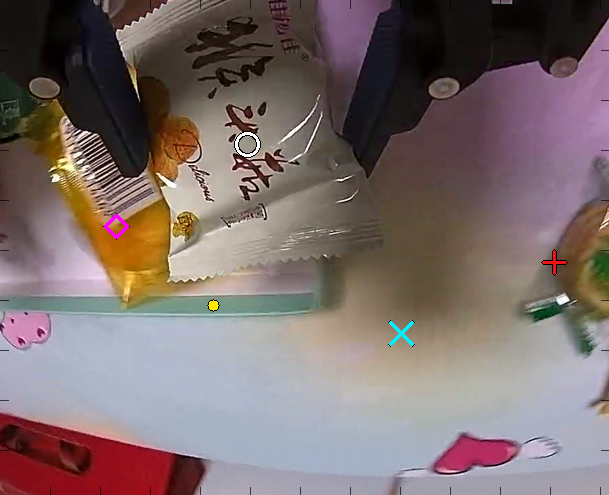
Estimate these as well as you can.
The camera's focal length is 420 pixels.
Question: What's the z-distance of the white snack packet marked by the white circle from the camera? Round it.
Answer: roughly 4 inches

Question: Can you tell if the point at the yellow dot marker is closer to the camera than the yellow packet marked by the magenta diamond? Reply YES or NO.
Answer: NO

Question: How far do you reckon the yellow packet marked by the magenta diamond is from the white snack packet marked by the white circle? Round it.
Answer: roughly 3 inches

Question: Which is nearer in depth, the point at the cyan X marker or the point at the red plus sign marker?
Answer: the point at the red plus sign marker

